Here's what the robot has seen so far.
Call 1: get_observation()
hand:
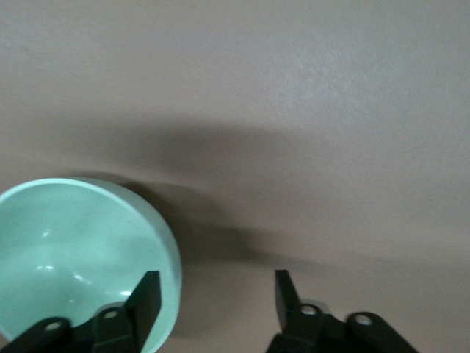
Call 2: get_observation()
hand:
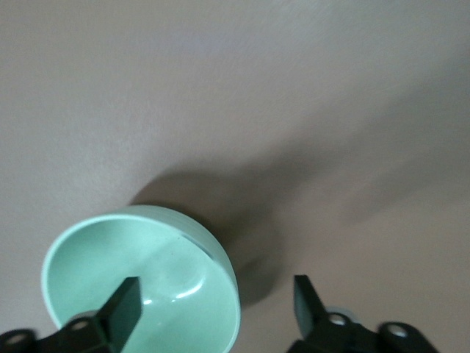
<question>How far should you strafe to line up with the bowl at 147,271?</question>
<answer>Best guess: 6.0 cm left.</answer>
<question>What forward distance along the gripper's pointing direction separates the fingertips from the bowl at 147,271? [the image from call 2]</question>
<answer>Approx. 6.1 cm.</answer>
